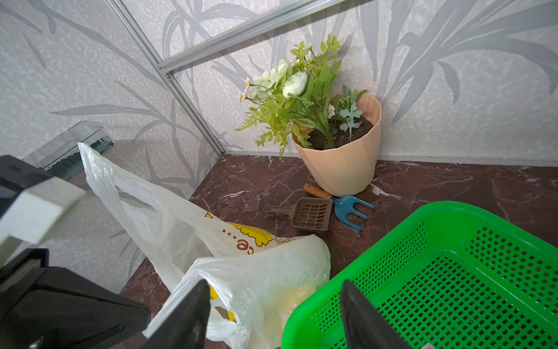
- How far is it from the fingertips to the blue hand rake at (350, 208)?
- Something like 43.6 centimetres.
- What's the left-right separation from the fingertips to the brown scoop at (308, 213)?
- Approximately 9.3 centimetres right.
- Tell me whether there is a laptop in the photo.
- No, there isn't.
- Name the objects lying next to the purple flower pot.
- The pot is peach, not purple; a brown slotted scoop and a blue hand rake lie by it.
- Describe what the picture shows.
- A black gripper reaches toward a white plastic bag and a green perforated basket on a dark reddish-brown marbled surface, with a potted plant with white flowers, a brown slotted scoop and a blue hand rake near a patterned wall.
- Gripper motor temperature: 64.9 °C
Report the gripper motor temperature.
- 64.9 °C
